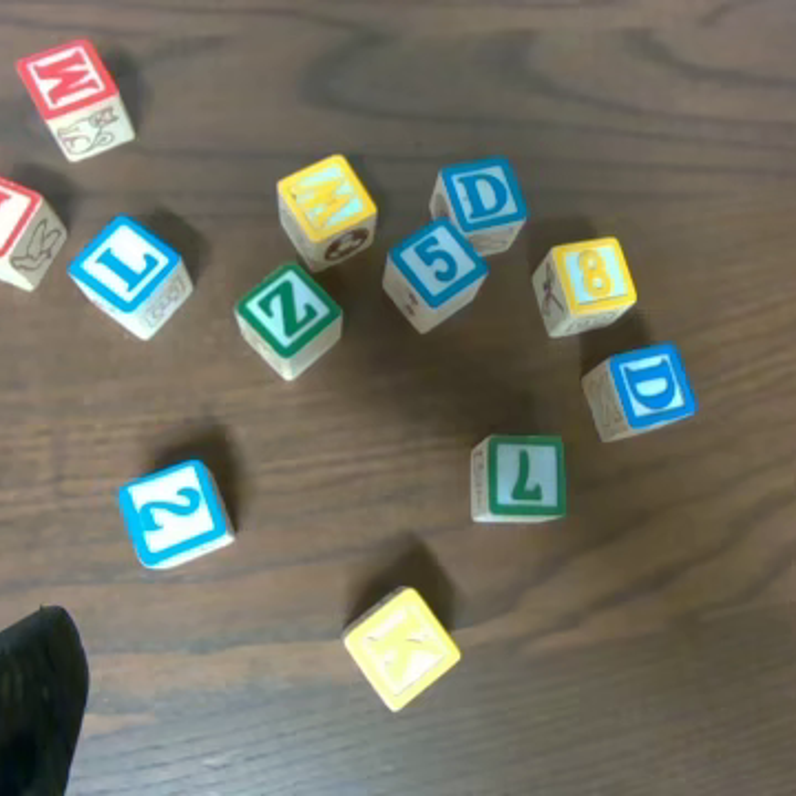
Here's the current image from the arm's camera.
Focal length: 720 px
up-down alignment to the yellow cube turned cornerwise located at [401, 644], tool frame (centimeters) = 11.0 down
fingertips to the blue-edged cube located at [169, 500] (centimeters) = 17.7
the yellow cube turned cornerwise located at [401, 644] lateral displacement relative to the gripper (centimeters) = 1.1 to the left
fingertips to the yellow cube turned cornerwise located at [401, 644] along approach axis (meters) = 0.118
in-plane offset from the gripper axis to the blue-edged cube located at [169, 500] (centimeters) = 9.1 to the left and 6.5 down
